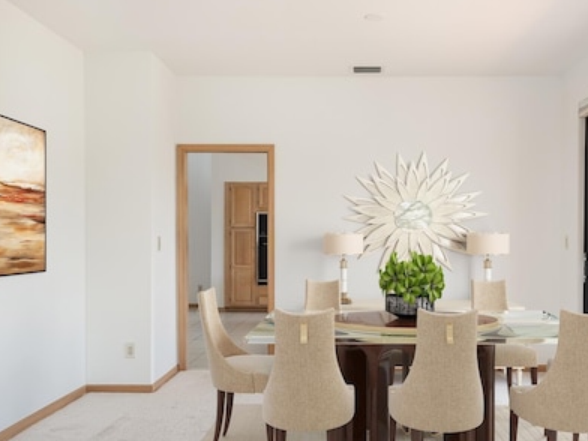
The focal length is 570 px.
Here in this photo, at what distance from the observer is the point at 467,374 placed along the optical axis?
2507 millimetres

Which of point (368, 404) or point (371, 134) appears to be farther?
point (371, 134)

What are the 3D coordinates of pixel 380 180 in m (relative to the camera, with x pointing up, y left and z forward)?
(0.38, -0.84, 5.45)

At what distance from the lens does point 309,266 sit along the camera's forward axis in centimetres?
549

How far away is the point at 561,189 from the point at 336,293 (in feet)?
8.13

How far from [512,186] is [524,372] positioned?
5.80 ft

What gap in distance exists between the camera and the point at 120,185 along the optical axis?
4.99m

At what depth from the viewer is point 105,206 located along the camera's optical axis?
16.4ft

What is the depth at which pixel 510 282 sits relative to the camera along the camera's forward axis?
5.28 m

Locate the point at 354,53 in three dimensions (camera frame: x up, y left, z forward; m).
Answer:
(1.39, -0.51, 4.72)

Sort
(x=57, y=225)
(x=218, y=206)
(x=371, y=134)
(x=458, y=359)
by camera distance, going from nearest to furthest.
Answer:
(x=458, y=359) < (x=57, y=225) < (x=371, y=134) < (x=218, y=206)

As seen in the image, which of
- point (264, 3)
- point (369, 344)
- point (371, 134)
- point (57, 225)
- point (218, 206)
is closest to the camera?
point (369, 344)

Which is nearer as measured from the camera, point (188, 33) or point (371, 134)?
point (188, 33)

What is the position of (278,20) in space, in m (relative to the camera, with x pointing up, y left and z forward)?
(1.40, 0.10, 4.04)

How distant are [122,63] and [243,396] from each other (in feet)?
9.71

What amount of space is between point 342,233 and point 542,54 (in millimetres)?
2341

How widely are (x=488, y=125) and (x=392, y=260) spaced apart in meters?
2.51

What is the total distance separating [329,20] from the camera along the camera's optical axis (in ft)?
13.1

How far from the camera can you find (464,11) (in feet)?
12.3

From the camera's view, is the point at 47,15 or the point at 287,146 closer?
the point at 47,15

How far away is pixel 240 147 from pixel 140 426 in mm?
2710

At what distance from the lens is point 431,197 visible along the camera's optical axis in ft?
17.7

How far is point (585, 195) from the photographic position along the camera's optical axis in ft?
15.8
